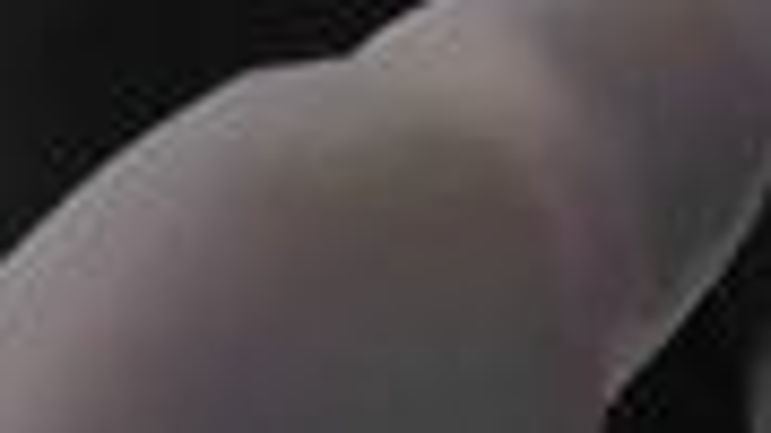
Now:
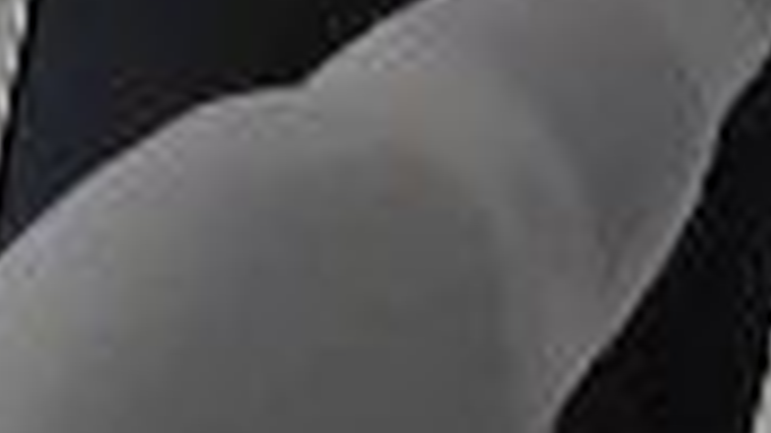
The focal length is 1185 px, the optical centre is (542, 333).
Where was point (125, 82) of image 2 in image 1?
out of view
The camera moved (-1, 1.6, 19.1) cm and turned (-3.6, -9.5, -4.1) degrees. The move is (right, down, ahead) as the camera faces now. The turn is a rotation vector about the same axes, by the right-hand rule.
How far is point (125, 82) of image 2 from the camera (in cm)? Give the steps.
Same point in image 1: out of view, so can't triangulate
Depth ≈ 128.4 cm
